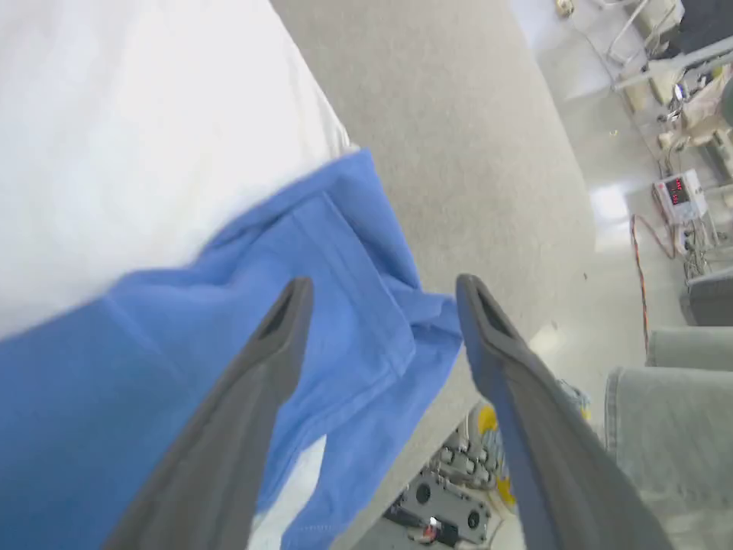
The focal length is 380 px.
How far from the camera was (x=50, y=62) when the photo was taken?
139 mm

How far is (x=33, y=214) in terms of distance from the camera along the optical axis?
13.2cm

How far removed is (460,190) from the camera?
1.042 ft

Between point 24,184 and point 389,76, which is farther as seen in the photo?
point 389,76

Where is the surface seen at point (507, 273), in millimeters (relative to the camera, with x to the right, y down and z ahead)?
(126, -2, 337)

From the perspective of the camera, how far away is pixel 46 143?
0.137m

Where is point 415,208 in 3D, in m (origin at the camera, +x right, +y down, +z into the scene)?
(0.037, -0.050, 0.280)

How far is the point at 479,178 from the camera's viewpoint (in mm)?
337

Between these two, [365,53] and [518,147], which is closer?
[365,53]

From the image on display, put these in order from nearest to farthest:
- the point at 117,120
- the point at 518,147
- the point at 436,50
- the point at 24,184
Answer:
the point at 24,184, the point at 117,120, the point at 436,50, the point at 518,147

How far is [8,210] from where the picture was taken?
0.419 feet

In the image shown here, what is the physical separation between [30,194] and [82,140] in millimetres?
29

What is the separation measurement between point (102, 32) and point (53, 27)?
0.058 feet

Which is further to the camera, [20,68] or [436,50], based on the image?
[436,50]

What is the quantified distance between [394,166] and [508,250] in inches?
5.60

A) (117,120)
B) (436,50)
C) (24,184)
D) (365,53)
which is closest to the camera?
(24,184)

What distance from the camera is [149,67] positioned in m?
0.164

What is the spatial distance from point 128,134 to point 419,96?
0.224m

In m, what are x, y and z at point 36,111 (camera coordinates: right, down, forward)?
(-0.125, -0.062, 0.135)

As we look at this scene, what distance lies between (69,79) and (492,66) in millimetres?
380

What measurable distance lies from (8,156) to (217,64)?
101mm

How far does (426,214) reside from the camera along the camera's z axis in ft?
0.940

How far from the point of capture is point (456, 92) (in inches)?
13.40
